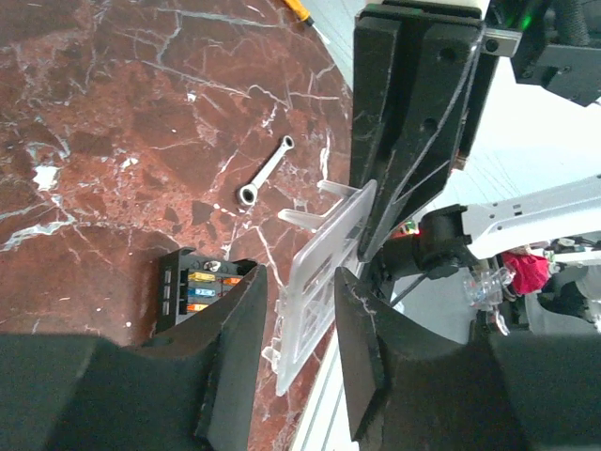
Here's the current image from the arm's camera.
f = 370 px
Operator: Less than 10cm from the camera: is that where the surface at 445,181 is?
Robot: No.
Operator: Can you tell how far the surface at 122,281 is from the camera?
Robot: Around 28.2cm.
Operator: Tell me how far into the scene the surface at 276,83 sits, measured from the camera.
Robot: Around 50.0cm.
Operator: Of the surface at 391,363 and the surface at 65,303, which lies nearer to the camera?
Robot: The surface at 391,363.
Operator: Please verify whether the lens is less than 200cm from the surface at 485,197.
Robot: Yes.
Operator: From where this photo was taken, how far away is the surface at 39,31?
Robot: Around 28.3cm.
